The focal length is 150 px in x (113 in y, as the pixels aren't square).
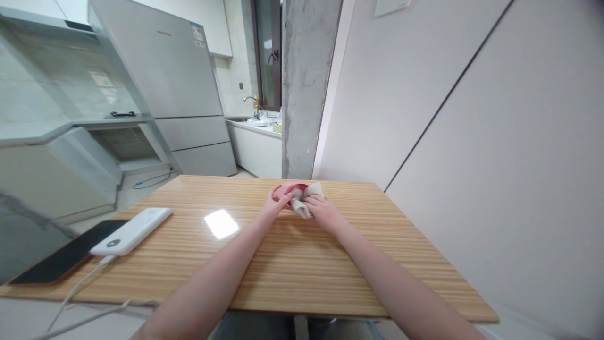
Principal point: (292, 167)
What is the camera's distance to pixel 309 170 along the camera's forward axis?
0.869m

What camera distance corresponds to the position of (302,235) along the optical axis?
1.250ft

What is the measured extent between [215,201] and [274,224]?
240 mm

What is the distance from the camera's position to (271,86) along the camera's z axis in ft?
6.029

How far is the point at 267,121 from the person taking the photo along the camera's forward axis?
135.9cm

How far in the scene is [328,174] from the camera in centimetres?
85.0

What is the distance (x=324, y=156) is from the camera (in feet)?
2.609

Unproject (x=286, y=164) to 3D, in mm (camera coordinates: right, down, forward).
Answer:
(-41, -27, 986)

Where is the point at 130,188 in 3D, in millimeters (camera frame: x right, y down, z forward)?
(-1934, 322, 1735)

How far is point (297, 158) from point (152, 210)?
67.5cm

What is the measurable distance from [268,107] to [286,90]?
140.8 cm

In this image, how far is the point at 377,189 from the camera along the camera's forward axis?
59.7cm

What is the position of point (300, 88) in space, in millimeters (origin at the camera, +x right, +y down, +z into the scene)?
(33, -463, 641)

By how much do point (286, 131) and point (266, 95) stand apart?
152.5cm

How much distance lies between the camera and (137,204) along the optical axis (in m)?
0.460

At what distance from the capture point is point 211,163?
5.178ft

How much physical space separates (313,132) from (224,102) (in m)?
2.221
